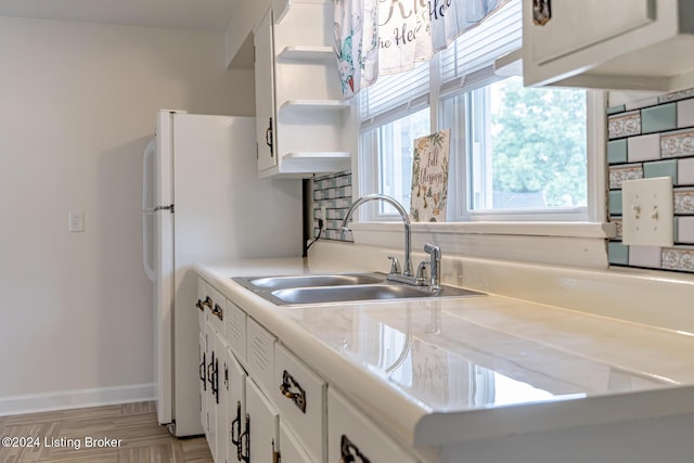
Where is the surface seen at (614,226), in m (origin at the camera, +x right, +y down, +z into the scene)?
(0.52, -0.01, 1.25)

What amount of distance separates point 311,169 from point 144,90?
150 cm

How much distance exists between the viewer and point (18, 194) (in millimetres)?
3607

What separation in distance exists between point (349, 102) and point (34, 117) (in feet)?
6.49

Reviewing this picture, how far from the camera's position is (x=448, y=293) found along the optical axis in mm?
1613

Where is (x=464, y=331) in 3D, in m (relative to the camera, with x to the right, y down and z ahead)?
(0.20, 0.17, 1.11)

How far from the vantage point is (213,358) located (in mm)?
2523

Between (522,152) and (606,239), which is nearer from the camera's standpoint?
(606,239)

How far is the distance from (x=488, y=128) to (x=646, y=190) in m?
0.82

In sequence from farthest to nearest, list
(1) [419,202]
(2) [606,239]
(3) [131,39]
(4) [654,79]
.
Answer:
1. (3) [131,39]
2. (1) [419,202]
3. (2) [606,239]
4. (4) [654,79]

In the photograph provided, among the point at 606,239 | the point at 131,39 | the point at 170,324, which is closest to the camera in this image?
the point at 606,239

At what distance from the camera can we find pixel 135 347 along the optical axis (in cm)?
380

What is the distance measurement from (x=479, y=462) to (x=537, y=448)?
70 mm

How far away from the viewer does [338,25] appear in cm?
253

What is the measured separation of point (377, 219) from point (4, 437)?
2.12 meters

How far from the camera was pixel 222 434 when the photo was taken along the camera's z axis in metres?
2.31

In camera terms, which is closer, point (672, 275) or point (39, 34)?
point (672, 275)

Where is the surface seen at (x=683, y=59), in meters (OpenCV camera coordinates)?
(0.49, -0.25, 0.94)

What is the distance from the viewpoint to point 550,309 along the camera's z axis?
4.31ft

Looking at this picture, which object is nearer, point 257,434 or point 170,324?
point 257,434

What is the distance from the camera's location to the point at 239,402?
6.27ft

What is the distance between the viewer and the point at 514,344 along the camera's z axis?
3.22ft

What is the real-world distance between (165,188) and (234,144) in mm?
410
